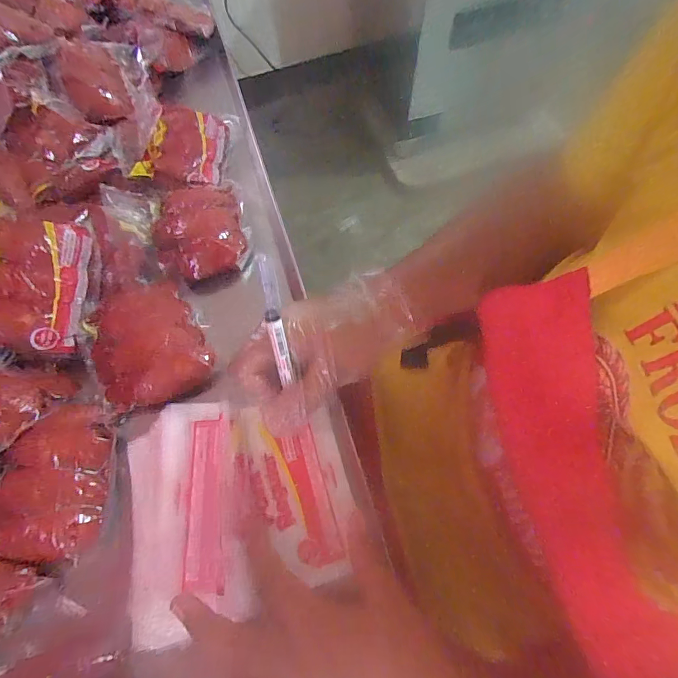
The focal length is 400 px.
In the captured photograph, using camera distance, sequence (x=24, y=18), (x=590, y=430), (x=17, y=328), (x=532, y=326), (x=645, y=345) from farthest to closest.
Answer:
(x=24, y=18), (x=17, y=328), (x=532, y=326), (x=590, y=430), (x=645, y=345)

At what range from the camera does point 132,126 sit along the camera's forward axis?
49.2cm

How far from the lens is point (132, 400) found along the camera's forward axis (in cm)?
36.8

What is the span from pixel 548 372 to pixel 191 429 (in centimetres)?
29.5

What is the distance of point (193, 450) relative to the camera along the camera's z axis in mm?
333

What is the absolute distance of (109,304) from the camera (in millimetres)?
405

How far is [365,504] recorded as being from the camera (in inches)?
13.19

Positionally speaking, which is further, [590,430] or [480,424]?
[480,424]

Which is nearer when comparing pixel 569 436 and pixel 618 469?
pixel 618 469

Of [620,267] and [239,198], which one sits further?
[239,198]

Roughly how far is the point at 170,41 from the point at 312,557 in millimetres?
690

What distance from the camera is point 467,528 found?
0.351 m

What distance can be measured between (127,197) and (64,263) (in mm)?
116

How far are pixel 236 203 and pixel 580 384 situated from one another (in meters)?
0.394

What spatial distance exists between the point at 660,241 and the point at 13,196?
0.533m

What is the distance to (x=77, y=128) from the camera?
1.470ft

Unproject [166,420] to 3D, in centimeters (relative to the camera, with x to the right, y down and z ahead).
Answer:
(-15.0, 7.1, 33.9)

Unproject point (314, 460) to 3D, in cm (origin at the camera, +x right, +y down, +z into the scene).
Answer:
(-2.2, 10.9, 35.4)

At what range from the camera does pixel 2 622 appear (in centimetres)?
29.2

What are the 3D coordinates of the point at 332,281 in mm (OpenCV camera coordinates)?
(-24, -192, 1340)

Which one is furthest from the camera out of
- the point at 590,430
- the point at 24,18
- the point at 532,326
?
the point at 24,18

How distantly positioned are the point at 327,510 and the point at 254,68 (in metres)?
1.762

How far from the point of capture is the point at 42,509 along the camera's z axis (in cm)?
31.2
